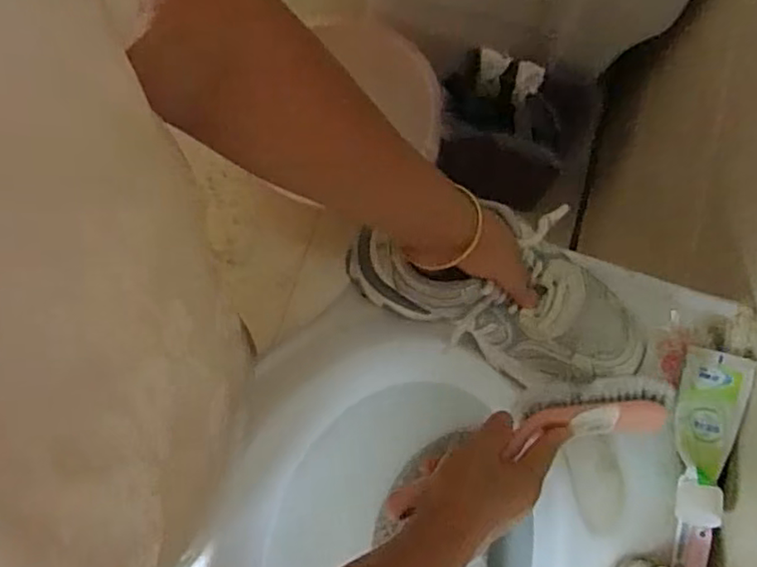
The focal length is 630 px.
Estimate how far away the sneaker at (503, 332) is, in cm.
49.5
